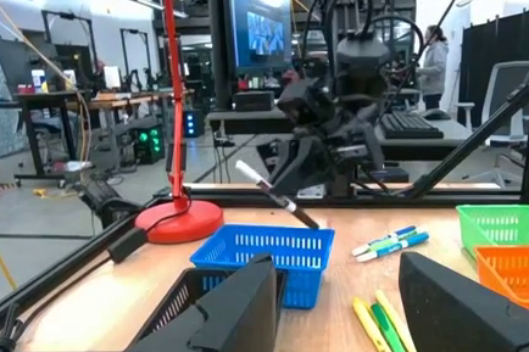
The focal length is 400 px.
[request] Assuming the fingertips can cover 40 inches in a straight line, is the blue tray located at 299,246 too far for them to reach?
[reply] nope
[request] Where is the green marker located at 385,327 relative to the blue tray located at 299,246 in the image, left or right?
[reply] right
[request] To end up at the black tray located at 199,280, should the blue tray located at 299,246 be nudged left or right?
[reply] left
[request] From what you can see on screen, is the blue tray located at 299,246 up or down from the green marker located at 385,327?
[reply] up
[request] To move away from the black tray located at 199,280, should the gripper go up or down in the image?
[reply] up
